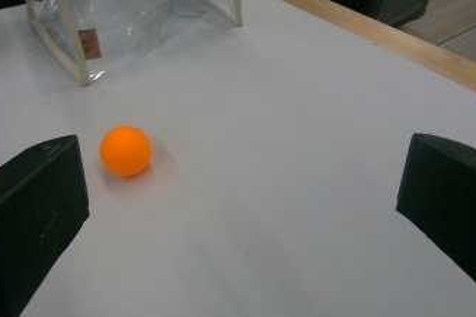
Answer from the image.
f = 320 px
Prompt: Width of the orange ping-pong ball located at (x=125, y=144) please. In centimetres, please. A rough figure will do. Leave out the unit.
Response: 4

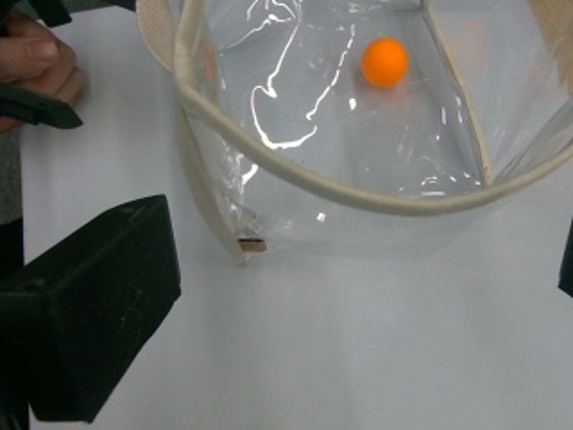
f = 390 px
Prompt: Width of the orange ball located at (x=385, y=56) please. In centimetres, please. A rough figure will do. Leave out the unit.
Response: 4

